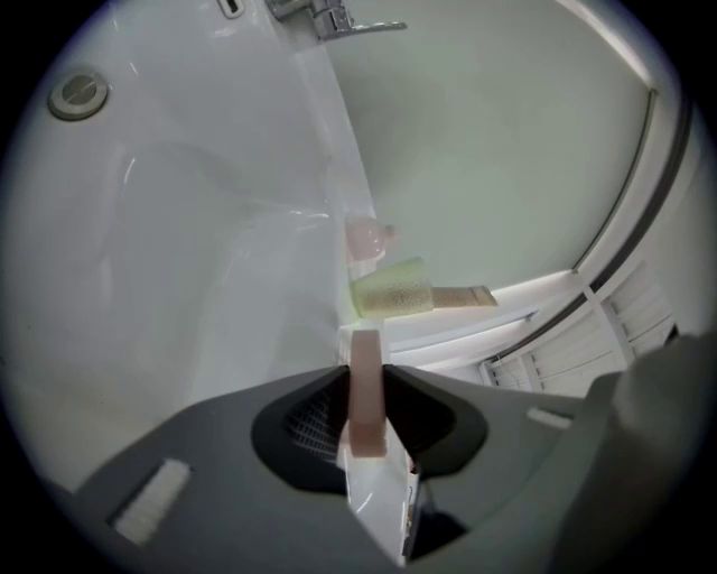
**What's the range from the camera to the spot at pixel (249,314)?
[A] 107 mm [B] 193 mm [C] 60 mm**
B

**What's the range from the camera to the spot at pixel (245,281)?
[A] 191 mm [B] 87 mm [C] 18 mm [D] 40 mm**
A

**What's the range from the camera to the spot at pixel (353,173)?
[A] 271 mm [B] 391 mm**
A

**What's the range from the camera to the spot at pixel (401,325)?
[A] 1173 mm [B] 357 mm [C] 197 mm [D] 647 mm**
A

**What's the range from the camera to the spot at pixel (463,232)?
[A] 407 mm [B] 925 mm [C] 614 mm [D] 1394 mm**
C

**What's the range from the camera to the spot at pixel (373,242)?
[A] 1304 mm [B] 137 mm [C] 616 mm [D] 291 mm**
D

